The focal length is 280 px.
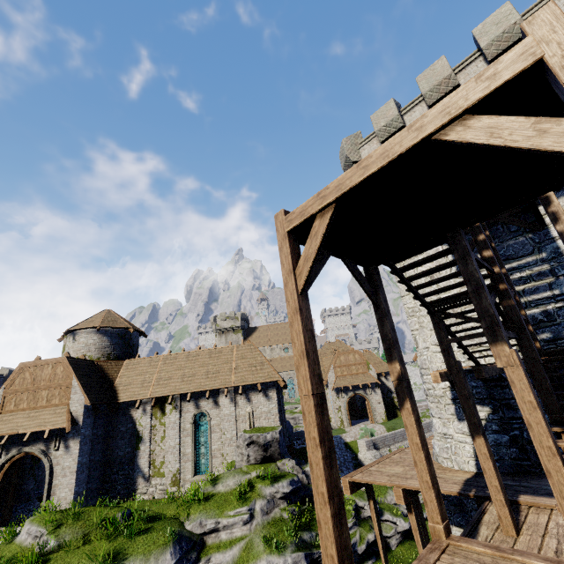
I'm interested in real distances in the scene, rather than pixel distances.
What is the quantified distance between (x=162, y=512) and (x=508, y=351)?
15.0m

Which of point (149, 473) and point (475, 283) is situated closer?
point (475, 283)

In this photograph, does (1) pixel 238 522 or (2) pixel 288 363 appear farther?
(2) pixel 288 363

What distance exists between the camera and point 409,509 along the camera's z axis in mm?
9641

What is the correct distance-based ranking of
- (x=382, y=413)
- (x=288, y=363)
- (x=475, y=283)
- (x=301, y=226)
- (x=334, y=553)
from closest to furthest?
(x=334, y=553) < (x=301, y=226) < (x=475, y=283) < (x=382, y=413) < (x=288, y=363)

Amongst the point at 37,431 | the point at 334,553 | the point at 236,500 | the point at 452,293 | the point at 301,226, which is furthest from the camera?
the point at 37,431

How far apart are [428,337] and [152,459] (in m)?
19.1

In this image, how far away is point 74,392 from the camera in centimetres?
1788

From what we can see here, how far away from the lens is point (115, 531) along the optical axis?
37.9ft

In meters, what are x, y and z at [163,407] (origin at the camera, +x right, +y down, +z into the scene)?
(-8.48, 8.98, 20.17)

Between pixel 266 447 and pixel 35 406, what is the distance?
48.3ft

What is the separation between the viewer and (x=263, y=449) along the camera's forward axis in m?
16.1

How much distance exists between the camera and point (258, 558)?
11.5m

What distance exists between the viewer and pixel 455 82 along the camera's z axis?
12.6 m

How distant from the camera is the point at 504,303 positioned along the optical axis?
689cm

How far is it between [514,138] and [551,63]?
667mm

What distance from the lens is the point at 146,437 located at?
63.4 ft

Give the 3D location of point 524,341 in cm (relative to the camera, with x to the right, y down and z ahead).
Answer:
(560, 137, 651)

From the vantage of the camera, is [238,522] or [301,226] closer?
[301,226]

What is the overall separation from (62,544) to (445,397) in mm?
15927

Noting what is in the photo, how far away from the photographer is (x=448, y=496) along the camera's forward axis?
1036 cm

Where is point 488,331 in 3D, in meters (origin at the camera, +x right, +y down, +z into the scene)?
(3.73, 0.90, 5.09)

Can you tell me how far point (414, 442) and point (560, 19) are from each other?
6.51m
